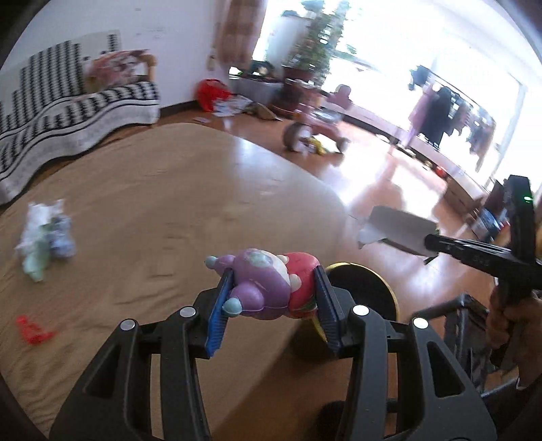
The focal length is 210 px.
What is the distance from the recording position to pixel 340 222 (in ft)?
1.030

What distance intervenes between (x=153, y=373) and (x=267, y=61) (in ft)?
9.653

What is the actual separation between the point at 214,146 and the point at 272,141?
1256 mm

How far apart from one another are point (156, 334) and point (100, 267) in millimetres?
187

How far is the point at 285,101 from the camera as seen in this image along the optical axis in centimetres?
212.1

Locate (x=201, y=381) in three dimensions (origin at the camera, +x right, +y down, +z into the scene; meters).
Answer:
(-0.060, 0.137, 0.130)

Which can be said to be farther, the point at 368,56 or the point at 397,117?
the point at 397,117

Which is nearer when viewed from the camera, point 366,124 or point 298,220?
point 298,220

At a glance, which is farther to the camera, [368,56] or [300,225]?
[368,56]

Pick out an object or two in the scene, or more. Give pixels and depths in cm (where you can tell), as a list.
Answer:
- plastic toy (268, 285): 10.0 cm
- table (169, 204): 27.0 cm
- red scrap (32, 334)

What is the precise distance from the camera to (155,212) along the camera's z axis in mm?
253

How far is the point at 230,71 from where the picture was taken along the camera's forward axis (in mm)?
1999

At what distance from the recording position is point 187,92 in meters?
1.704

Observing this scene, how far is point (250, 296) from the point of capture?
0.309 ft

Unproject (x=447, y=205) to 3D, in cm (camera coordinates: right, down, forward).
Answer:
(186.5, -14.8, 161.8)

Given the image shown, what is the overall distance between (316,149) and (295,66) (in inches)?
44.37

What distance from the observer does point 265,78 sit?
81.74 inches

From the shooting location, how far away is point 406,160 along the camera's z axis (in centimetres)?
223.1
